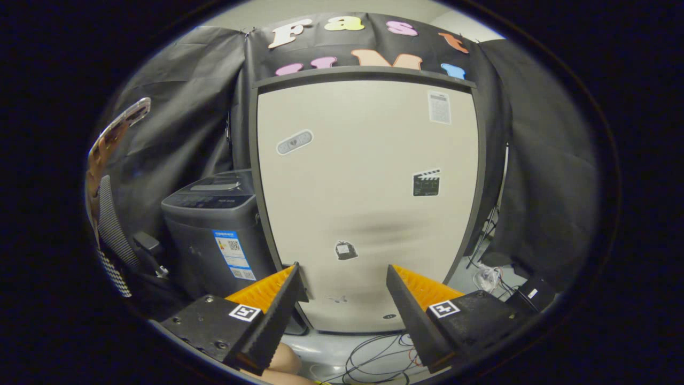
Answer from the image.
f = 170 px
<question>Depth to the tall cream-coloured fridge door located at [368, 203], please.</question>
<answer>24.0 cm</answer>
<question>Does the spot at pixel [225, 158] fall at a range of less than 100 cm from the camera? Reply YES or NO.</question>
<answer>YES</answer>
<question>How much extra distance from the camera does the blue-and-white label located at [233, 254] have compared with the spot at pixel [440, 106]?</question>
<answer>12.2 cm</answer>
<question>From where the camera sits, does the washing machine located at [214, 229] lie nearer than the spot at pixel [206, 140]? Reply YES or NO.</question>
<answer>YES</answer>
